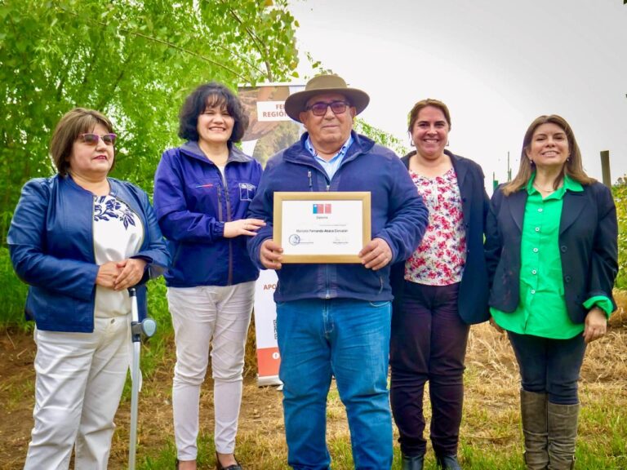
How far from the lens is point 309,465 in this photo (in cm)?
327

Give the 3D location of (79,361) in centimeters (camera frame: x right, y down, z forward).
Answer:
(-114, 61, 300)

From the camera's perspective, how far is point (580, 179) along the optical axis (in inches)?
136

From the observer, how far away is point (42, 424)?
296cm

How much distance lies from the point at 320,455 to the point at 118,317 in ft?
4.21

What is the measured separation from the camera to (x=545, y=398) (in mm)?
3529

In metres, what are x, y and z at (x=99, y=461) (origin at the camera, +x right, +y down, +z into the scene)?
(-1.10, 1.16, 3.16)

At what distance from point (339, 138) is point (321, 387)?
132cm

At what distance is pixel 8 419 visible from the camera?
16.8 feet

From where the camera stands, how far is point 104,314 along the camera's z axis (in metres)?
3.08

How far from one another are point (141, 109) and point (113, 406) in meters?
4.41

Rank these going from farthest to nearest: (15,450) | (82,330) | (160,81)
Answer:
(160,81) > (15,450) > (82,330)

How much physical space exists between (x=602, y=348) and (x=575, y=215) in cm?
415

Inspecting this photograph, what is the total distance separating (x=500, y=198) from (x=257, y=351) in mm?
3018

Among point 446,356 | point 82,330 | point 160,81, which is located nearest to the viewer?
point 82,330

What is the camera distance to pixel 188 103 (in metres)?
3.79

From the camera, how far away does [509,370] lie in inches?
253

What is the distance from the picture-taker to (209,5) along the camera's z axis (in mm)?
5879

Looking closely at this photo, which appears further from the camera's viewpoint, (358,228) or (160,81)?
(160,81)

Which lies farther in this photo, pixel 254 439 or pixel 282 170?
pixel 254 439

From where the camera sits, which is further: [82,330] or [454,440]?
[454,440]

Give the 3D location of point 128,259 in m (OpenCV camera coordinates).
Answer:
(-0.92, 0.12, 3.06)

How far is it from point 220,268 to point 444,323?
1.36m
